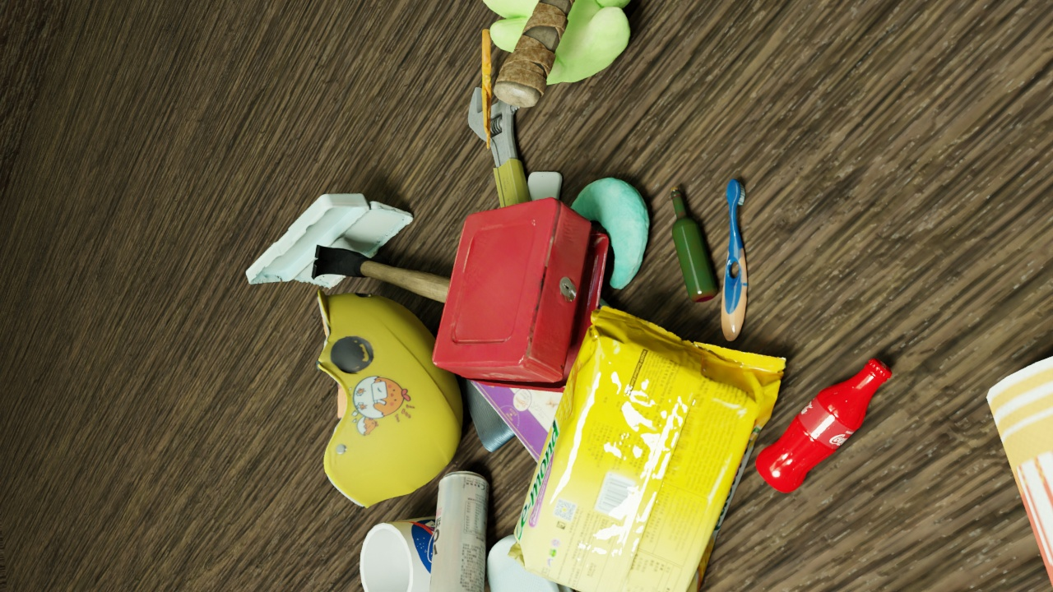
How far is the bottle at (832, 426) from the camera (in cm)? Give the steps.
Opposite edges: (766, 482), (884, 364)
Actual size across the view ≈ 12.2 cm
Size in pixels = √((884 − 766)² + (482 − 364)²) = 167 px
Focal length ≈ 750 px
Depth = focal length × actual size ÷ size in pixels = 750 × 12.2 ÷ 167 = 54.8 cm
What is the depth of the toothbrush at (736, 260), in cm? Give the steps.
Opposite edges: (739, 180), (732, 341)
Actual size across the view ≈ 13.4 cm
Size in pixels = √((739 − 732)² + (341 − 180)²) = 161 px
Depth = focal length × actual size ÷ size in pixels = 750 × 13.4 ÷ 161 = 62.4 cm
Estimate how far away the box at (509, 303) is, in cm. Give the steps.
Opposite edges: (545, 198), (502, 382)
Actual size across the view ≈ 17.1 cm
Size in pixels = √((545 − 502)² + (382 − 198)²) = 189 px
Depth = focal length × actual size ÷ size in pixels = 750 × 17.1 ÷ 189 = 67.9 cm
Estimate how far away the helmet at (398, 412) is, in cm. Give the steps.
Opposite edges: (353, 293), (368, 507)
Actual size across the view ≈ 23.2 cm
Size in pixels = √((368 − 353)² + (507 − 293)²) = 215 px
Depth = focal length × actual size ÷ size in pixels = 750 × 23.2 ÷ 215 = 80.9 cm
